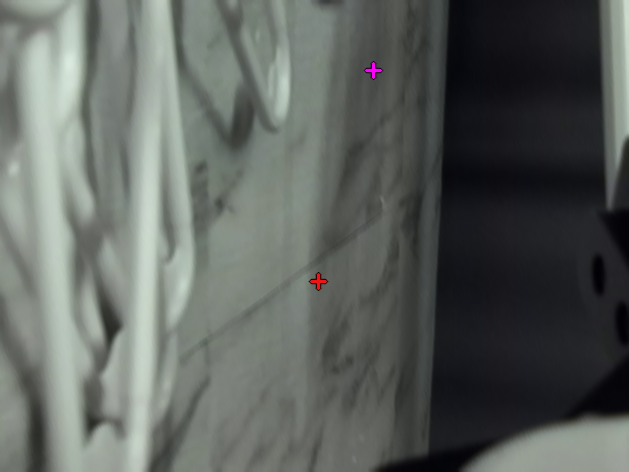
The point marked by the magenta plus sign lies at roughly 483 mm from the camera.
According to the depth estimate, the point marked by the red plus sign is 418 mm from the camera.
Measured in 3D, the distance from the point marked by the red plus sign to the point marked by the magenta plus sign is 126 mm.
